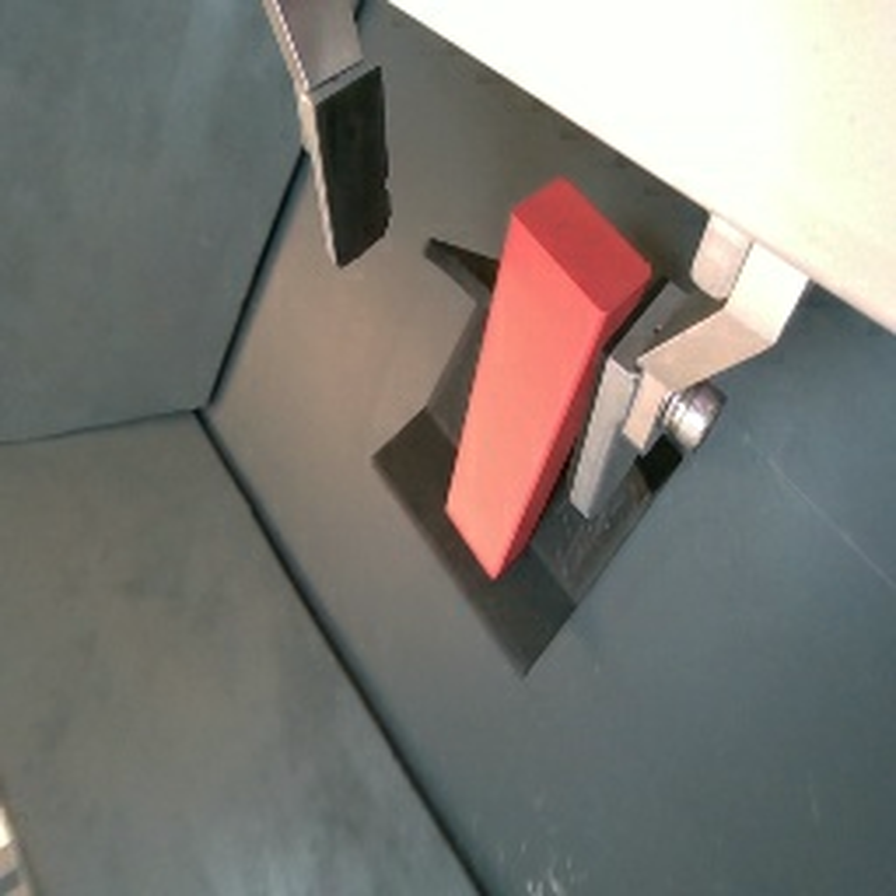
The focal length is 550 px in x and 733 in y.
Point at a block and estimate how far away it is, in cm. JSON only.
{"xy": [568, 281], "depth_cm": 16.4}
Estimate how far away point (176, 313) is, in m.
0.398
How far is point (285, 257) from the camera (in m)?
0.380
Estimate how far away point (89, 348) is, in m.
0.406
